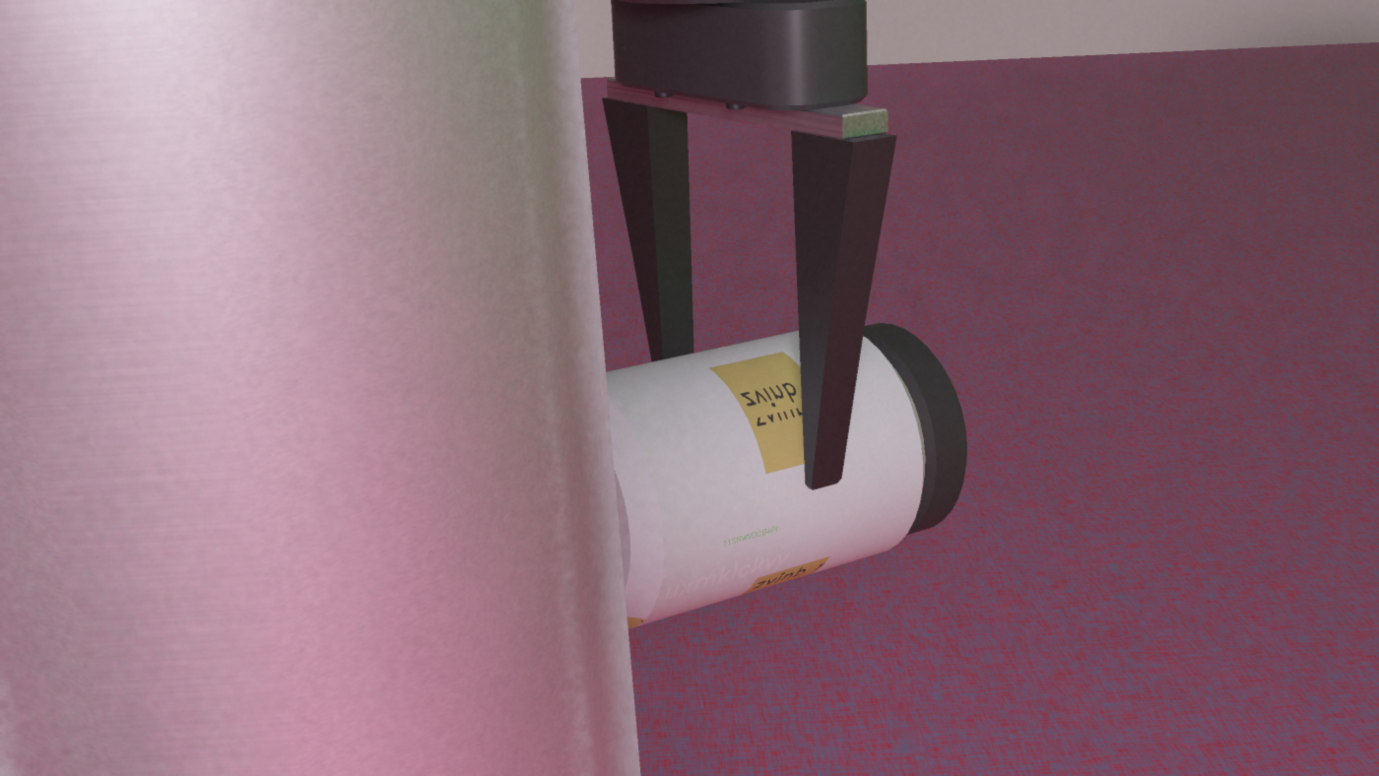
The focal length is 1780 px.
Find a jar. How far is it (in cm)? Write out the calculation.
Location: (746, 468)
Edges: (756, 340), (807, 574)
Size in the image = sqrt((807 - 756)**2 + (574 - 340)**2) = 239 px
Physical size ~ 6.5 cm
Distance = focal length * physical size / size in the image = 1780 * 6.5 / 239 = 48.4 cm
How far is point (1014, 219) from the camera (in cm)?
242.1
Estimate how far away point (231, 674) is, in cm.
12.0
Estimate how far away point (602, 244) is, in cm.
235.8
